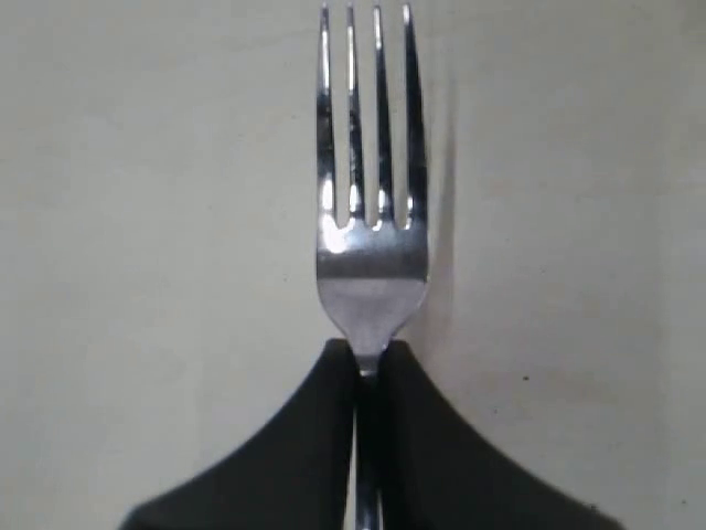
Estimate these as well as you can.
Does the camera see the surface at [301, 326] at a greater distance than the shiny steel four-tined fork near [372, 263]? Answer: yes
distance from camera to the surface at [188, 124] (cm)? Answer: around 18.5 cm
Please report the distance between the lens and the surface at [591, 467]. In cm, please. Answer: around 14.7 cm
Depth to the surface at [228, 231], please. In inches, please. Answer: around 7.0 in
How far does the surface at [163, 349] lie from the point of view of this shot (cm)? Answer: around 17.8 cm
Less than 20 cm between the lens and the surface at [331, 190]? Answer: yes
